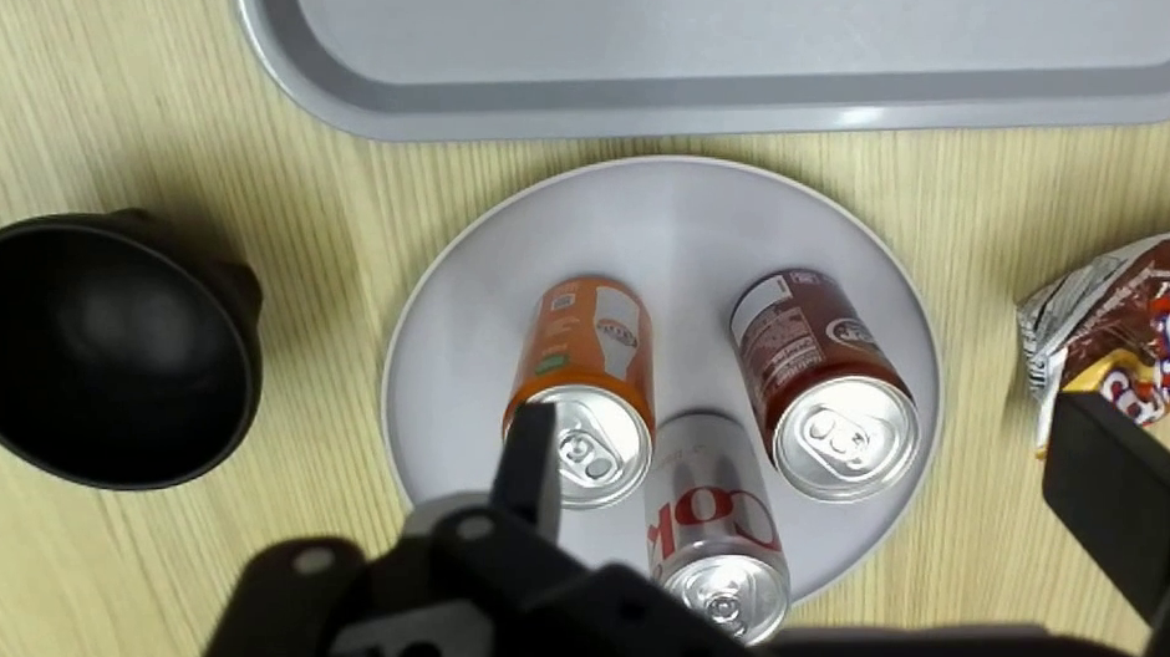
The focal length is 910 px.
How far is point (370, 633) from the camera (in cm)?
10.0
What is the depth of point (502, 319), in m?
0.418
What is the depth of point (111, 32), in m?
0.362
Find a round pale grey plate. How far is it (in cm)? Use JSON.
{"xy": [675, 209], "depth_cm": 39.5}
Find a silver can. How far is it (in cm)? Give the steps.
Location: (713, 515)
Opposite edges: (645, 546), (771, 513)
Size in pixels = sqrt((771 - 645)^2 + (546 - 513)^2) = 130 px
Physical size ≈ 5.4 cm
Distance from the camera = focal length * physical size / size in pixels = 910 * 5.4 / 130 = 37.8 cm
